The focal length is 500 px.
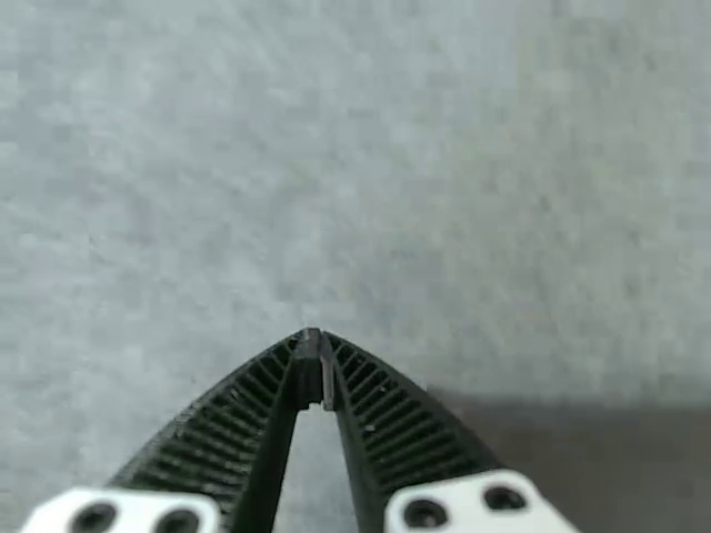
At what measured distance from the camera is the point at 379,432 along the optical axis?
3.60 inches

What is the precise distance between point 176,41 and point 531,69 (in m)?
0.116

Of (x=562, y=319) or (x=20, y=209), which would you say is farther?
(x=562, y=319)

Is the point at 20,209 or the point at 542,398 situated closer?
the point at 20,209

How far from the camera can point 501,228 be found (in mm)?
171

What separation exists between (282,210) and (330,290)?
30 mm

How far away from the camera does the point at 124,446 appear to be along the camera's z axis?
0.159m

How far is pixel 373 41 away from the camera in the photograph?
164mm

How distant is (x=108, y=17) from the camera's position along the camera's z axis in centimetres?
15.5

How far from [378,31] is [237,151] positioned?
0.060m

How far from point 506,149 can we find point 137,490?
0.480 feet

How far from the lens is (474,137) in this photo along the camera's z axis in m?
0.169

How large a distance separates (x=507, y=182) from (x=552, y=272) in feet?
0.114

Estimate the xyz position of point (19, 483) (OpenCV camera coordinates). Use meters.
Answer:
(-0.101, 0.069, 0.156)

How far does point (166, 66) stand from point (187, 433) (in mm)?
116

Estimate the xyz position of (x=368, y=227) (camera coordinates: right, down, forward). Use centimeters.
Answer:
(0.8, -1.2, 16.6)

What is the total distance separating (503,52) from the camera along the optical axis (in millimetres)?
170

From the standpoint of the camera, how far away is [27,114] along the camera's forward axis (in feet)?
0.500

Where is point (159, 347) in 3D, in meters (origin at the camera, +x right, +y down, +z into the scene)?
(-0.058, 0.027, 0.159)

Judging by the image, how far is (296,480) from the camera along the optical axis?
166 millimetres

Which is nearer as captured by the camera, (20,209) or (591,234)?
(20,209)
